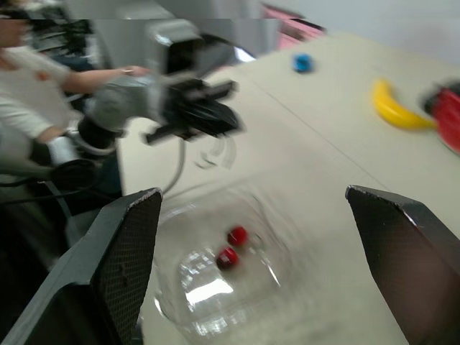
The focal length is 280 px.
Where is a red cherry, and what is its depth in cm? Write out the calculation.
Pixel: (237, 237)
Opposite edges: (231, 243), (245, 229)
Apparent span = √((245 - 231)² + (243 - 229)²) = 20 px
Real span ≈ 2.8 cm
Distance = focal length × real span / apparent span = 280 × 2.8 / 20 = 39.2 cm
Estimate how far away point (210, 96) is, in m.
0.31
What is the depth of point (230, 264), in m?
0.36
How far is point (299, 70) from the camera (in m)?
0.75
